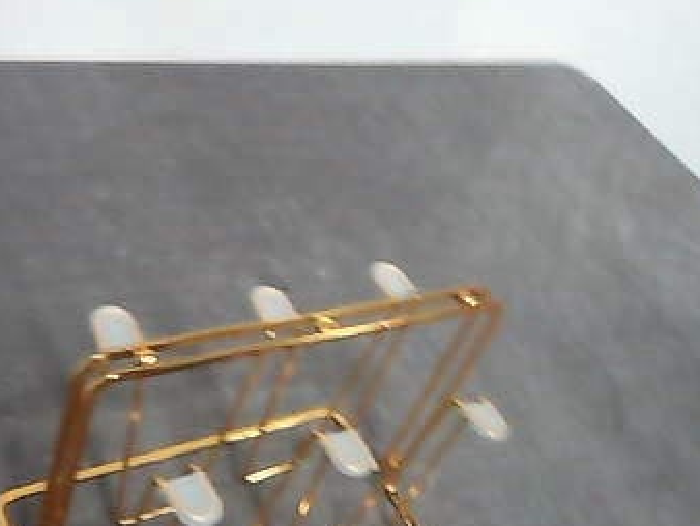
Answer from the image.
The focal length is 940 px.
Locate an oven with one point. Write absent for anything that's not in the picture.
absent
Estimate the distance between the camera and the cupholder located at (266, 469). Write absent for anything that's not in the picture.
58.5 centimeters.
